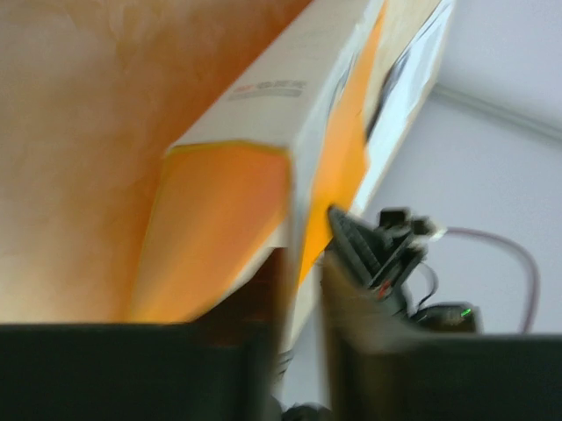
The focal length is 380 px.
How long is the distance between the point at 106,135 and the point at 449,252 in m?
0.812

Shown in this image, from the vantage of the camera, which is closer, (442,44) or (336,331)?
(336,331)

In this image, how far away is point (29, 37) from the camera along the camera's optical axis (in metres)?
0.110

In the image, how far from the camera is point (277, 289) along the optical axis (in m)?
0.103

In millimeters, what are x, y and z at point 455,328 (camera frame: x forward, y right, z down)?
(370, 175, 118)

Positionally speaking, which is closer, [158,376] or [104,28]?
[158,376]

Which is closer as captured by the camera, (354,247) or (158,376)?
(158,376)

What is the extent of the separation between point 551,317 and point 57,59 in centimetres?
91.4

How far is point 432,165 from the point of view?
34.55 inches

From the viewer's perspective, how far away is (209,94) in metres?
0.190

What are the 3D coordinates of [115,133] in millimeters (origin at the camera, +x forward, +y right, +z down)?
(152, -65, -30)

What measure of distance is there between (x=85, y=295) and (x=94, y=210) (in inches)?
1.82

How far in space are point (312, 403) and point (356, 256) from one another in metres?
0.578

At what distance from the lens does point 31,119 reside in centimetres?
12.1

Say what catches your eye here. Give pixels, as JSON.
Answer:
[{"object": "folder", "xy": [218, 218]}]

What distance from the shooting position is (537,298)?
75.4 cm

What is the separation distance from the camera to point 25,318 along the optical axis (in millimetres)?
157

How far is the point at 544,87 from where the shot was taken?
721 mm
